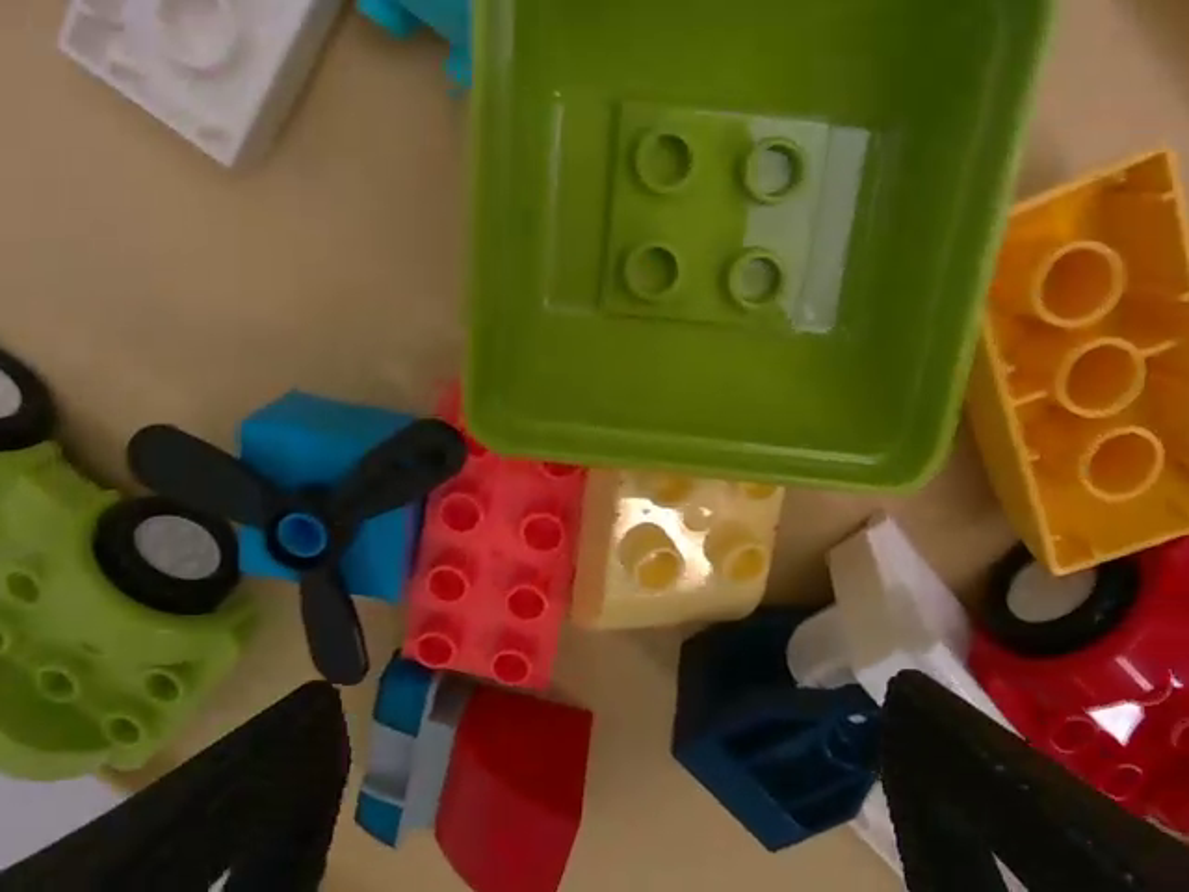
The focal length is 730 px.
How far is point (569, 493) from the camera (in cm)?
14.2
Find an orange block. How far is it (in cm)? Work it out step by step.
Pixel: (1080, 380)
Opposite edges: (1078, 183), (1078, 569)
Apparent size = 569 − 183 = 386 px
Real size ≈ 6.5 cm
Depth = focal length × real size ÷ apparent size = 730 × 6.5 ÷ 386 = 12.3 cm
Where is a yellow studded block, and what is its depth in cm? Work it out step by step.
Pixel: (675, 549)
Opposite edges: (581, 545), (767, 566)
Apparent size = √((767 − 581)² + (566 − 545)²) = 187 px
Real size ≈ 3.5 cm
Depth = focal length × real size ÷ apparent size = 730 × 3.5 ÷ 187 = 13.7 cm
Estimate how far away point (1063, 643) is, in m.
0.13
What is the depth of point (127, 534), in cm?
14.4
